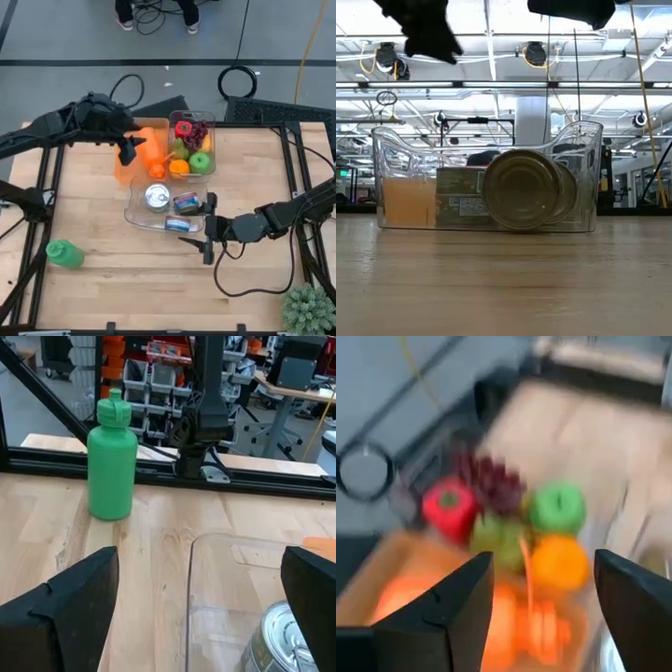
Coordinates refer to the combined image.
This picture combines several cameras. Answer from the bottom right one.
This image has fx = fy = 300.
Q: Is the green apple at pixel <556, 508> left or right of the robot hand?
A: To bring the tool in line with the green apple at pixel <556, 508>, nudge it right.
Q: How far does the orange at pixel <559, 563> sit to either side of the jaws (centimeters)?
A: To line the gripper up with the orange at pixel <559, 563>, it needs to move 3.7 cm to the right.
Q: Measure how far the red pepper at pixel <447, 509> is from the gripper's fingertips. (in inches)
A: The red pepper at pixel <447, 509> sits 10.5 in from the gripper's fingertips.
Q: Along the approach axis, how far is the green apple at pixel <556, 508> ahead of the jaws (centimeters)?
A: The green apple at pixel <556, 508> lies ahead of the gripper tips, along the gripper axis, by 24.8 cm.
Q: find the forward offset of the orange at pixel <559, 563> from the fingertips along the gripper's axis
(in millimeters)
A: The forward offset of the orange at pixel <559, 563> from the gripper's fingertips along the gripper's axis is 193 mm.
